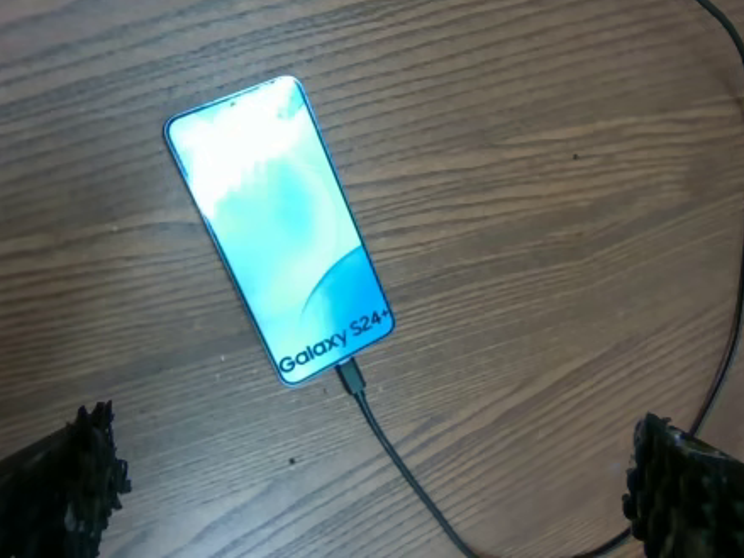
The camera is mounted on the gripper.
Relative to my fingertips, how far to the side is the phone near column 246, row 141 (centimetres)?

Maybe 6.8 centimeters to the left.

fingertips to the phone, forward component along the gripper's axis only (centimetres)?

21.3 centimeters in the pointing direction.

